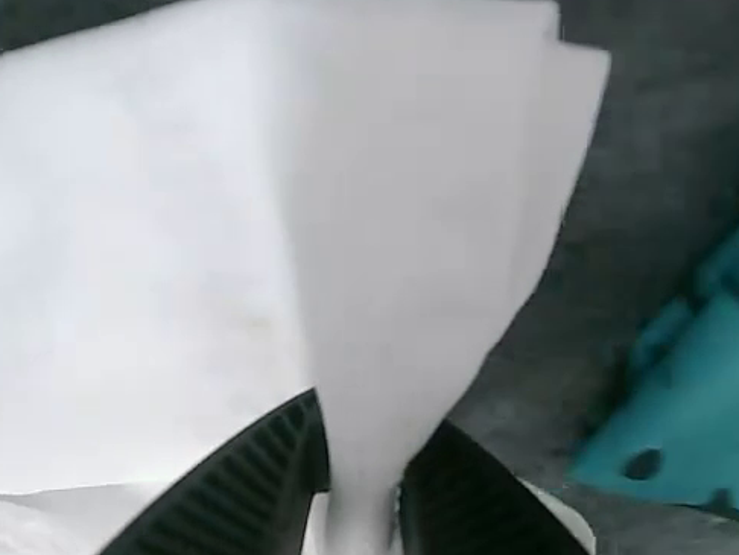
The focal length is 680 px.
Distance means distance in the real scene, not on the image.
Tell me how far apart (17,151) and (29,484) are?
95 millimetres

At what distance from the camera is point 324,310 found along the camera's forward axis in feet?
0.459

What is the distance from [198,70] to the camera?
0.400 feet

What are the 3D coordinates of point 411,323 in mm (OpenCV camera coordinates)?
(8, 9, 137)

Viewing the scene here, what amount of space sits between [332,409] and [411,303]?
0.089ft

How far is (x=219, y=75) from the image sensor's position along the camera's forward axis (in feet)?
0.397

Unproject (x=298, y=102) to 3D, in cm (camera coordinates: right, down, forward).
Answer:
(-1.2, -3.0, 12.1)

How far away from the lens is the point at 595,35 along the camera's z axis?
0.430 ft

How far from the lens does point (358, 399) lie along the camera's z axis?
0.420ft

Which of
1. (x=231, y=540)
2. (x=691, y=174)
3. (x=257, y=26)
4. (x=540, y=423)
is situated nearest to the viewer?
(x=231, y=540)

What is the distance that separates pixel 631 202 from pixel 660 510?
0.316 ft

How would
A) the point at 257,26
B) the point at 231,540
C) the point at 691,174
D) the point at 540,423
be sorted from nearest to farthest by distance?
the point at 231,540
the point at 257,26
the point at 691,174
the point at 540,423

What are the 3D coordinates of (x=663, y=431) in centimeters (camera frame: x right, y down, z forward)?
(7.4, 3.9, 16.8)

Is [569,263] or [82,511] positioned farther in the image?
[82,511]

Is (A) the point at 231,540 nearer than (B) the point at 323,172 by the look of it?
Yes

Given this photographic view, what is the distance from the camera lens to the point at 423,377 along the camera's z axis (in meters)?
0.135

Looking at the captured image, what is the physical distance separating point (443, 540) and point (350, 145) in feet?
0.227

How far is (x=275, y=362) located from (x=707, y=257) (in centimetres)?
10.0

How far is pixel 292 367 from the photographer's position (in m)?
0.146

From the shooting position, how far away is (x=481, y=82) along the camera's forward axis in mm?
120

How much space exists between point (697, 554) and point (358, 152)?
160 mm

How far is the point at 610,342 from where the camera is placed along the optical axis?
16.7 cm

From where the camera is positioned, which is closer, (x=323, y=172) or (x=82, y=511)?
(x=323, y=172)
